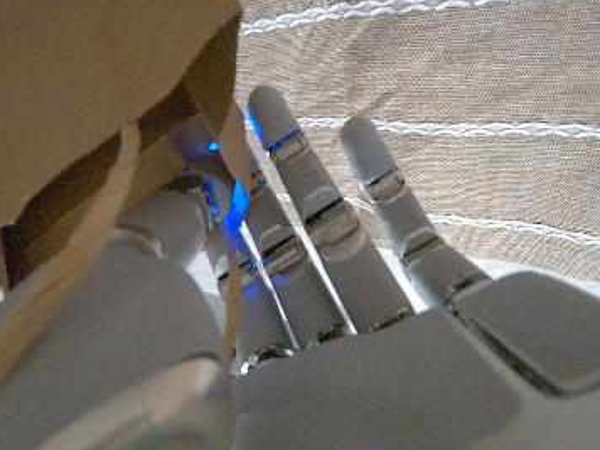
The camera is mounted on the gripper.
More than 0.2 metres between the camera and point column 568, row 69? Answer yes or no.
yes
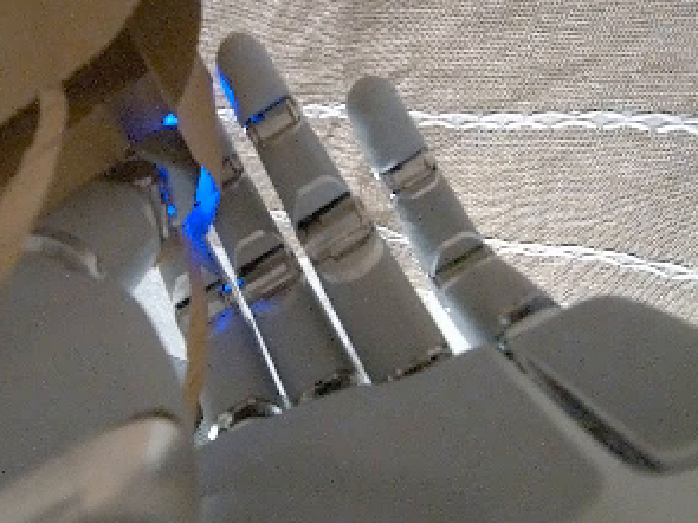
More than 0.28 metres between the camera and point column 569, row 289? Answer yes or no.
yes
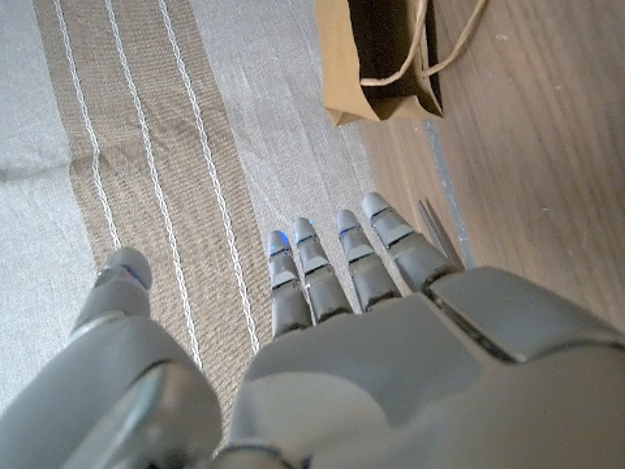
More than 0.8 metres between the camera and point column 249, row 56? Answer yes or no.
no
